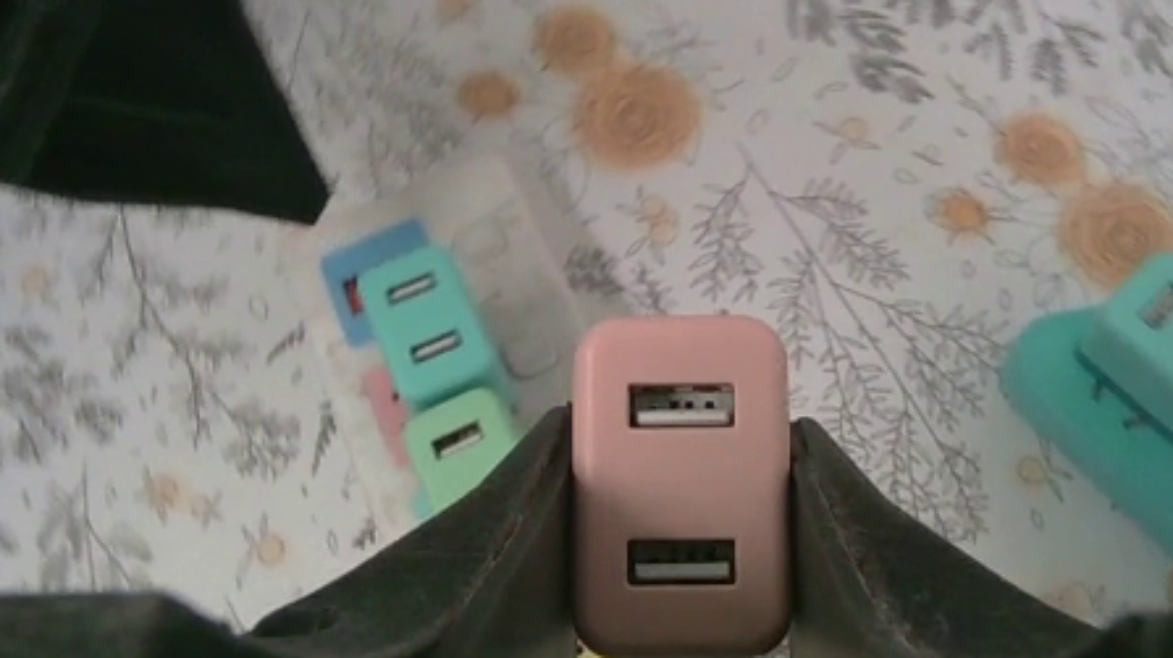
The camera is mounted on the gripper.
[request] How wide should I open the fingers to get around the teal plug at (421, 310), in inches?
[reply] Approx. 1.0 in.
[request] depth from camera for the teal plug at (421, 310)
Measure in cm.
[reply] Approx. 26.0 cm.
